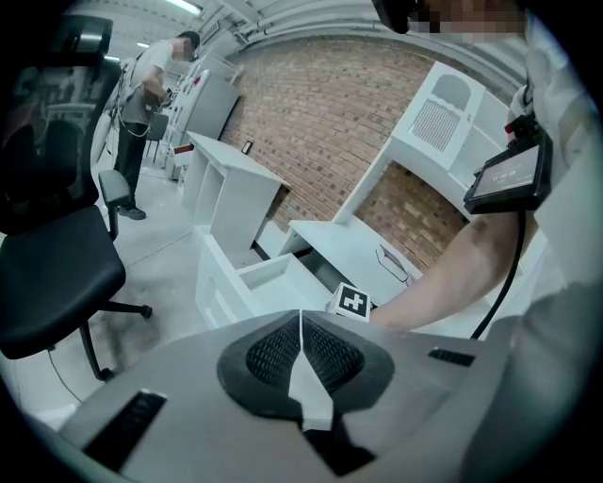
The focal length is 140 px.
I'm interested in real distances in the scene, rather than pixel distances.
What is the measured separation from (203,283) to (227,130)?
2.307 m

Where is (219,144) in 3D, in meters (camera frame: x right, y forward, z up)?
(-0.814, 1.144, 0.962)

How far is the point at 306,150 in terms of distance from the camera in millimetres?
1061

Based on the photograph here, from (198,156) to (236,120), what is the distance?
2.973 ft

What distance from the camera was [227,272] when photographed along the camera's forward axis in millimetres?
189

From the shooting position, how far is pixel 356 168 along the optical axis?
89.0cm

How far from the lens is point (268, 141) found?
49.47 inches

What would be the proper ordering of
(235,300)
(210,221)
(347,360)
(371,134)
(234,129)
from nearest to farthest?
(347,360) < (235,300) < (371,134) < (210,221) < (234,129)

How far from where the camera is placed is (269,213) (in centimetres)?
134.1

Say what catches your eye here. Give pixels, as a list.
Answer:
- black office chair (57, 274)
- white desk (349, 250)

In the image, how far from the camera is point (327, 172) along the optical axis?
39.47 inches

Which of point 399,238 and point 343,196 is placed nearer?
point 399,238

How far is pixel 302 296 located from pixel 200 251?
1010mm

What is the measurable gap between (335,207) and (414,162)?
573 mm

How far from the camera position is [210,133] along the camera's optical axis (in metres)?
1.478

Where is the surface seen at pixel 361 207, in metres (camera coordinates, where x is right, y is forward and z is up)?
(0.410, 0.909, 0.232)

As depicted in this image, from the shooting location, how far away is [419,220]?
726 millimetres

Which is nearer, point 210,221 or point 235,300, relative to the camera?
point 235,300
